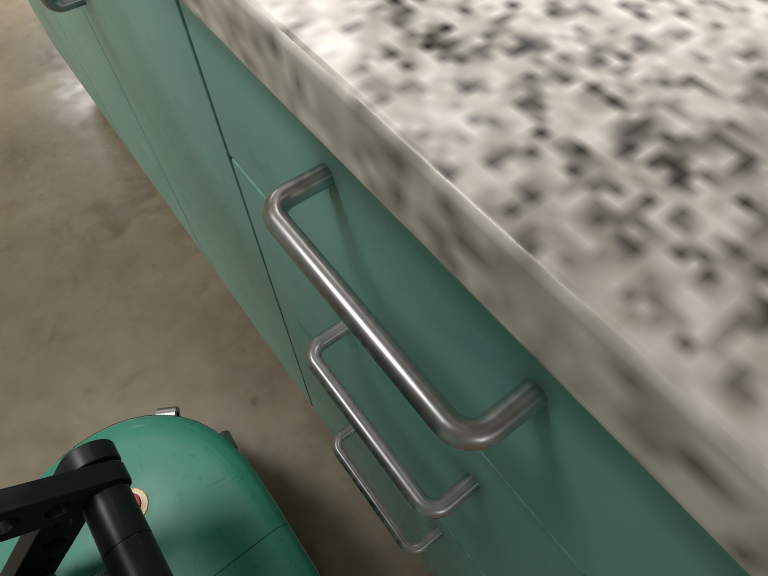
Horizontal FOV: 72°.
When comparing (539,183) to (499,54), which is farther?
(499,54)

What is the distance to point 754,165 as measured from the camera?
140 millimetres

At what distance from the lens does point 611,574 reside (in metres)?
0.235

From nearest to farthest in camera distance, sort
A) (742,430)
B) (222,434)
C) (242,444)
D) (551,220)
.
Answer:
(742,430) < (551,220) < (222,434) < (242,444)

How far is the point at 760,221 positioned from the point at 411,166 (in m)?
0.088

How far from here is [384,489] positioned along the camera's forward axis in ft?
2.361

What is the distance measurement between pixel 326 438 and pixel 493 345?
848 mm

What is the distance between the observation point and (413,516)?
0.633 metres

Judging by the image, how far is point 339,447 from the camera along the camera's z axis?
58.0 cm

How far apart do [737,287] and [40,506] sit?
1.741ft

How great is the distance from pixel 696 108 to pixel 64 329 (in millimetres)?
1242

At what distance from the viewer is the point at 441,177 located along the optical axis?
0.456 feet

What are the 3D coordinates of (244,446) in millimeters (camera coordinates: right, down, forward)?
(-262, 298, 992)

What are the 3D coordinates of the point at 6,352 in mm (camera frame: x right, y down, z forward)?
(-779, 133, 1091)

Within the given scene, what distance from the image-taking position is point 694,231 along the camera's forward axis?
0.422ft

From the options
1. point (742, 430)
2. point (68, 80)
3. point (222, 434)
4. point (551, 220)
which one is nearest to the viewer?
point (742, 430)

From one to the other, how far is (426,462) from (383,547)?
0.574 meters

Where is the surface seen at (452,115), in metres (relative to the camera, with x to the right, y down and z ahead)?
(0.019, -0.049, 0.150)

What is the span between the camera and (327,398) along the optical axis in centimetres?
70.2

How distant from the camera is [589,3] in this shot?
0.590 feet

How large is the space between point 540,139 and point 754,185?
5.5cm

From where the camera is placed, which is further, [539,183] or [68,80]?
[68,80]

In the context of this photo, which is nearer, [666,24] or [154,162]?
[666,24]
